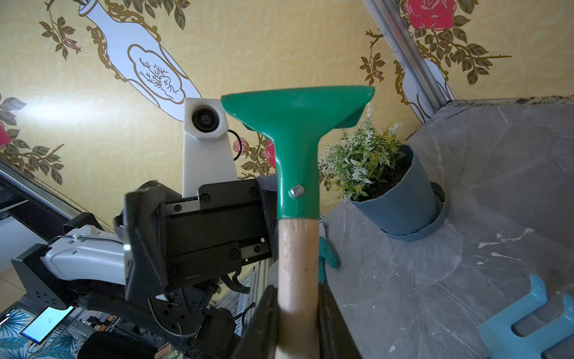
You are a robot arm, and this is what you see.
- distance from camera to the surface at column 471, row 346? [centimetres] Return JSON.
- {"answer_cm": 22}
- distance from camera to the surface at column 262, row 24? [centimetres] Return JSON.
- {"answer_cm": 52}
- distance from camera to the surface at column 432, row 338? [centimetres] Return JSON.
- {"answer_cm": 25}
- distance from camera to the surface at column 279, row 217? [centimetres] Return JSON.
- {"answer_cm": 8}
